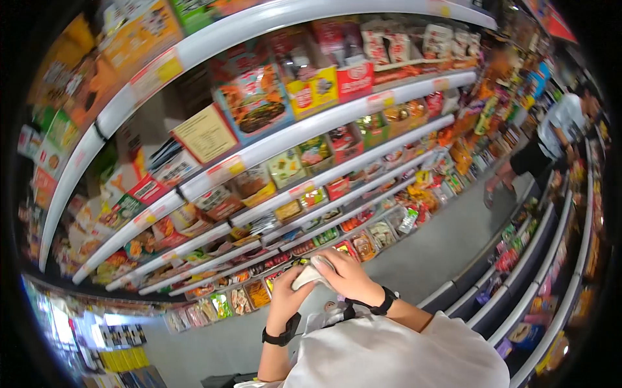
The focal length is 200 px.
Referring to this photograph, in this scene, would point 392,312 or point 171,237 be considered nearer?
point 392,312

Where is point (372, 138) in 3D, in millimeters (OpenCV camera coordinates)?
(154, -154, 516)

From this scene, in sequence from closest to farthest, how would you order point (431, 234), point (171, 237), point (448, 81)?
point (448, 81)
point (171, 237)
point (431, 234)

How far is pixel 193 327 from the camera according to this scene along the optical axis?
1070mm

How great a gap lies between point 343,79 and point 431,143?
657 millimetres

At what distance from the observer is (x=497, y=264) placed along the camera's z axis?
2.625ft

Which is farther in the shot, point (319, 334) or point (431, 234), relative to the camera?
point (431, 234)

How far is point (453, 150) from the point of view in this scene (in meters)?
1.315

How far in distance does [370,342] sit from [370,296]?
0.091 metres

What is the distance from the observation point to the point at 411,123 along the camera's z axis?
0.555m

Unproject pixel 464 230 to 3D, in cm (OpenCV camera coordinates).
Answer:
(119.0, 29.0, 124.8)

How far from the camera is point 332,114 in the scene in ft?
1.181

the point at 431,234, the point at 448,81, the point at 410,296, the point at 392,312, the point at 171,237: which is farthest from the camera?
the point at 431,234

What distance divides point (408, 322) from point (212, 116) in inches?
20.07

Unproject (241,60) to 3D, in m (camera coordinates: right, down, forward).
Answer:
(-0.120, -0.216, 0.251)

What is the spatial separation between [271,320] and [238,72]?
436 mm

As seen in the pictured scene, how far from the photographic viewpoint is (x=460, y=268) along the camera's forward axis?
117.3 centimetres

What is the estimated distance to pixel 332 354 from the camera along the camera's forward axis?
241 mm

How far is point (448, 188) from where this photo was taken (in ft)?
4.320

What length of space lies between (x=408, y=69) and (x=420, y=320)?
0.524 metres

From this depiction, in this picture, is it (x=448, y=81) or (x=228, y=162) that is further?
(x=448, y=81)

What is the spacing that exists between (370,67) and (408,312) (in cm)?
47.3

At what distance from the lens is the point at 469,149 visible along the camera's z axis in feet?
4.290
